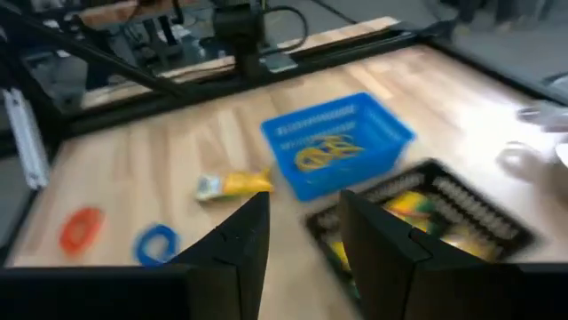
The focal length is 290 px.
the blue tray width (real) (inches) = 6.2
